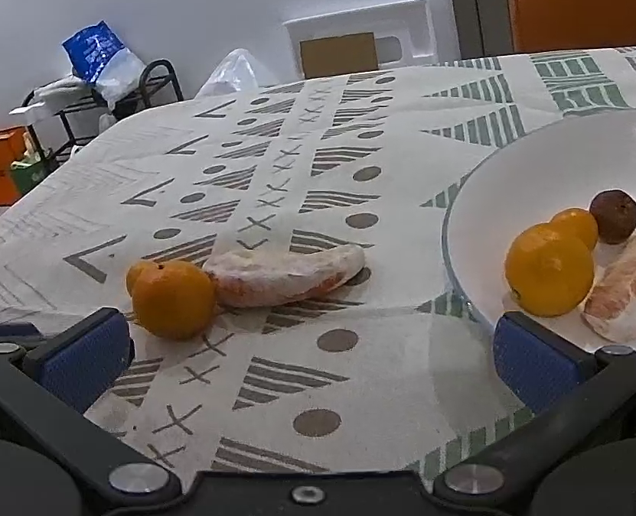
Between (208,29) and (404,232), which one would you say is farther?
(208,29)

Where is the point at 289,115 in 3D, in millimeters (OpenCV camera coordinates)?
(-25, -127, 497)

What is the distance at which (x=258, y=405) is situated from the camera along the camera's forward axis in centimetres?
23.7

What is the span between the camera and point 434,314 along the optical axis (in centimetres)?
25.4

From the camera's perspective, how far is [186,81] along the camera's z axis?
1941 millimetres

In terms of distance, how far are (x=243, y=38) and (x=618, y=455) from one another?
1.910 m

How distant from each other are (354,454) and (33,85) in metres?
2.394

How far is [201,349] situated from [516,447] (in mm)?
226

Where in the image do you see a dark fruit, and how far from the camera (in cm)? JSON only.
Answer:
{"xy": [615, 216], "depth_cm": 24.2}

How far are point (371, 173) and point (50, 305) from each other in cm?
22.2

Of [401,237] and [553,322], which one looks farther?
[401,237]

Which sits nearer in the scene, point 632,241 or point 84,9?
point 632,241

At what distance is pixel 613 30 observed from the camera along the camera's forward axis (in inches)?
24.88

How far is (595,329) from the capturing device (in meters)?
0.208

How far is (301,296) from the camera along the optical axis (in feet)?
0.921

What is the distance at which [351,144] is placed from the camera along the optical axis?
1.293ft

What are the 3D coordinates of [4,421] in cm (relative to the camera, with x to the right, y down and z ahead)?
(-4.5, 2.5, 7.2)

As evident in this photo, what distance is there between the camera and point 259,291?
0.917 ft
